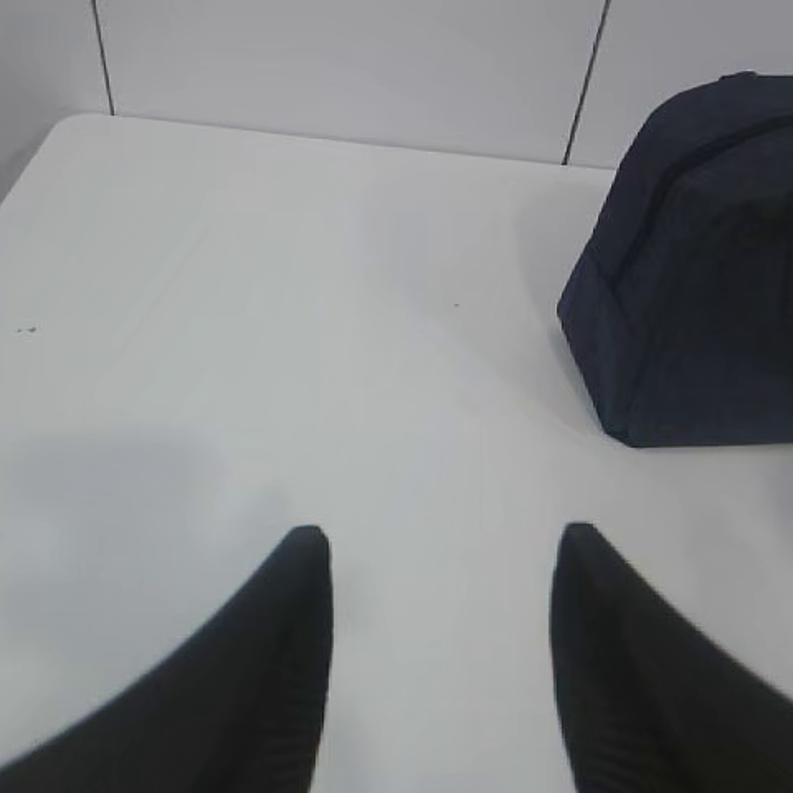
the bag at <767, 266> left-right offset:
Right by 0.148 m
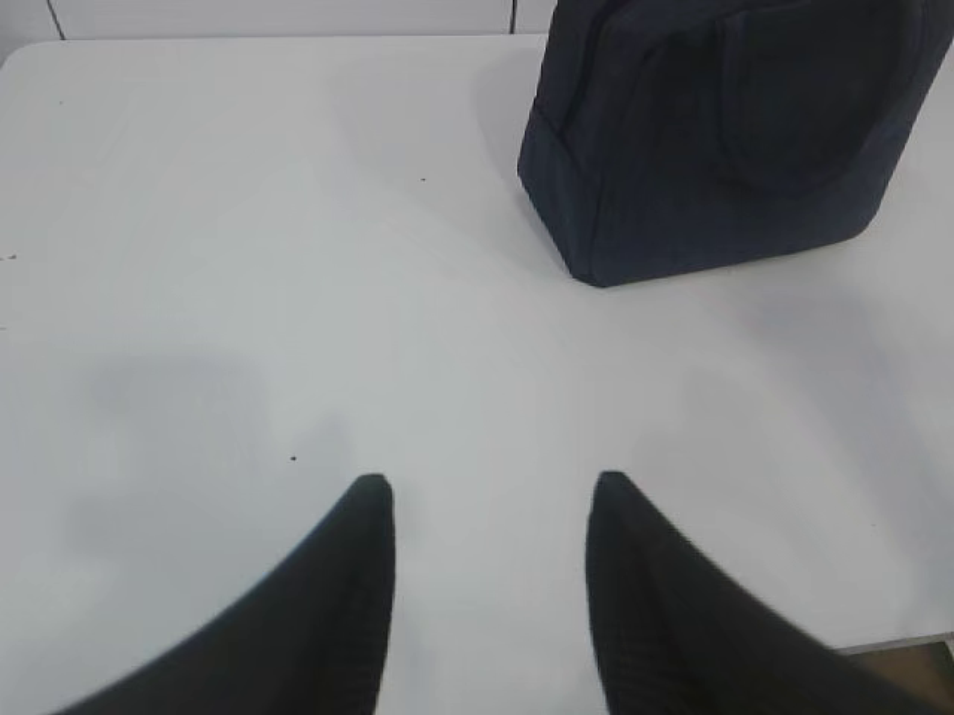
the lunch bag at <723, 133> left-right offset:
Right by 0.118 m
